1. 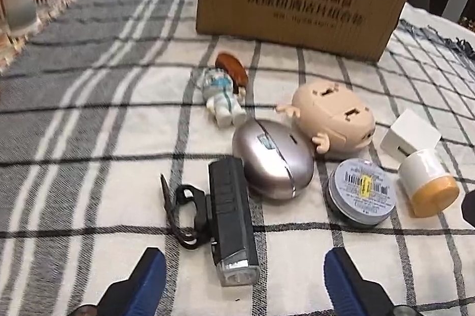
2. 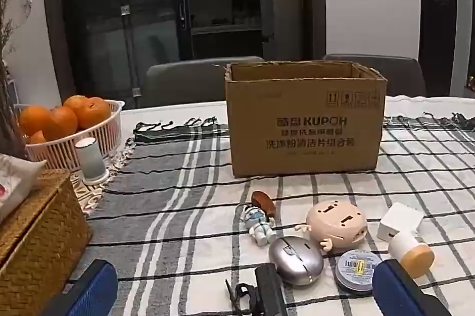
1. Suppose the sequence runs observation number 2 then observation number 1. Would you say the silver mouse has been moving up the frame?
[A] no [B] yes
[B]
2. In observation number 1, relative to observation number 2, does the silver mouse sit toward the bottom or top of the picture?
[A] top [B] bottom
[A]
